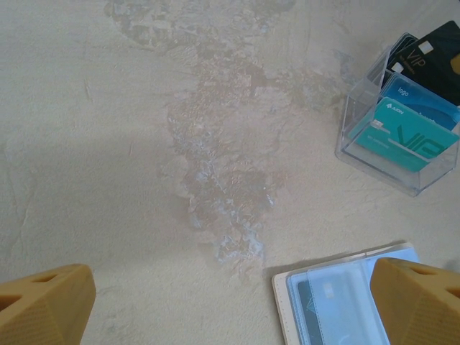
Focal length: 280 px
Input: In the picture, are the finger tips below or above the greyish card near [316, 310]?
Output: Above
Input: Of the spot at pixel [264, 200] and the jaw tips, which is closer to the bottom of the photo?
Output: The jaw tips
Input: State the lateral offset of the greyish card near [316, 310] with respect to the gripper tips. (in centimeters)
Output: Right: 6.7 cm
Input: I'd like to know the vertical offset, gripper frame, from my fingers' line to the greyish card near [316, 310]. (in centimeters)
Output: Down: 11.7 cm
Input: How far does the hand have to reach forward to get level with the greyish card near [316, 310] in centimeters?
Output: Around 7.6 cm
